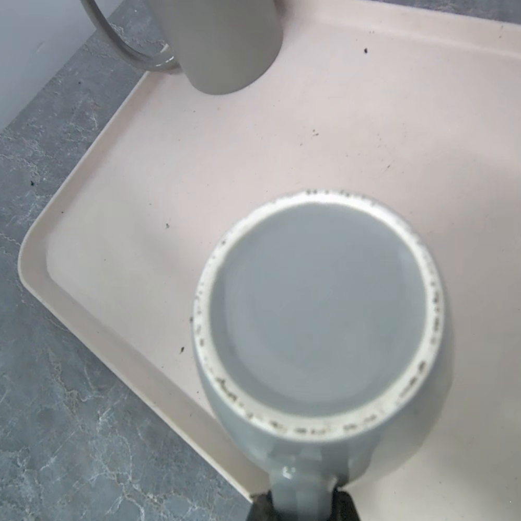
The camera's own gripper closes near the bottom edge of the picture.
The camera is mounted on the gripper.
**Question:** In the image, to point at the grey mug @ [322, 320], up or down for the end effector?
**Answer:** up

**Question:** Left/right offset of the grey mug @ [322, 320] with respect to the end effector? (Unit: cm)
**Answer:** 0.5 centimetres right

